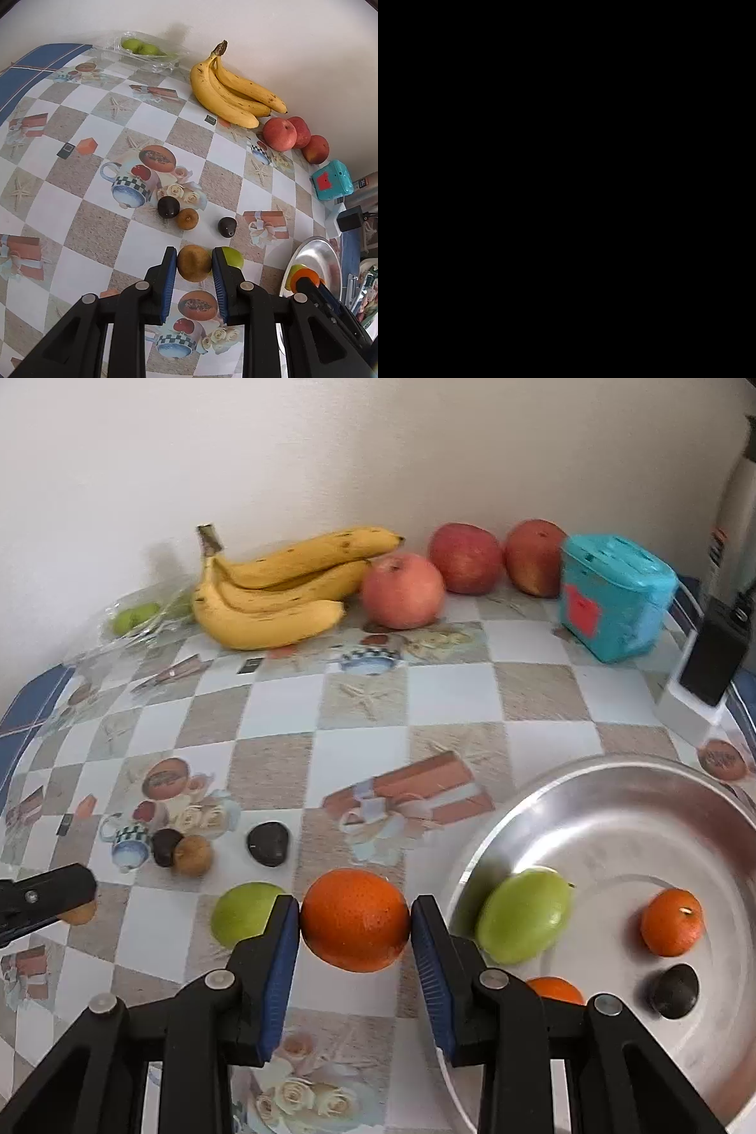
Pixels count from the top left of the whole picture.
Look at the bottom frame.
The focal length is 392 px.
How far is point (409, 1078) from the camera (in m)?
0.160
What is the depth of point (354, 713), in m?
0.279
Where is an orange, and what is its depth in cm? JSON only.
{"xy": [355, 919], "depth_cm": 11.3}
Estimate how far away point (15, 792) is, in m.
0.369
